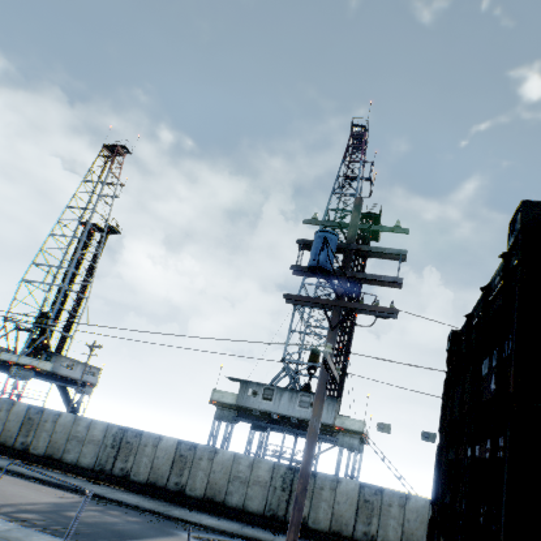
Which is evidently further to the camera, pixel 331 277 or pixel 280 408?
pixel 280 408

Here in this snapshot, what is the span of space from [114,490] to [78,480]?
2512mm

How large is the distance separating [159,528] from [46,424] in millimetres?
13396

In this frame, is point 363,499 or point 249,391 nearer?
point 363,499

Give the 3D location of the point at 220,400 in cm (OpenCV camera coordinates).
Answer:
(-335, 933, 2868)

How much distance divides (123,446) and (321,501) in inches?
494

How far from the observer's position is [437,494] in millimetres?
3779

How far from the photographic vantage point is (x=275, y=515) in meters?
21.4

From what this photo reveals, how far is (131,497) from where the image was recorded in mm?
22244

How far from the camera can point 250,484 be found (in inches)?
885

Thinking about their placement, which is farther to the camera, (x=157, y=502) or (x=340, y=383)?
(x=340, y=383)

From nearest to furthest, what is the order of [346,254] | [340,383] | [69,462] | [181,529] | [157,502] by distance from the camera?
[346,254] < [181,529] < [157,502] < [69,462] < [340,383]

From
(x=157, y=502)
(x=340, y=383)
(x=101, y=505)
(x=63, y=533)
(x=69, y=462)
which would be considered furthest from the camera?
(x=340, y=383)

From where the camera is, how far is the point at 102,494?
21451mm

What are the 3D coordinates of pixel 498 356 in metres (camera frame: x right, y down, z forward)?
(1.33, 0.51, 2.29)

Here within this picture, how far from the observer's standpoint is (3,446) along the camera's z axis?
27.2 m

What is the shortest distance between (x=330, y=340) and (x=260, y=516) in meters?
18.3

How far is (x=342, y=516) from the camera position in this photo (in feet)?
67.6

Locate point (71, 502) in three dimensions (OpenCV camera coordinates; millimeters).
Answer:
(-9349, 11105, 19354)

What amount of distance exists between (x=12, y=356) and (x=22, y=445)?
53.2 feet

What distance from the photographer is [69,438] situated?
86.5 ft

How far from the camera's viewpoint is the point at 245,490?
2239 cm

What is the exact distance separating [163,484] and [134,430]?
3802 millimetres
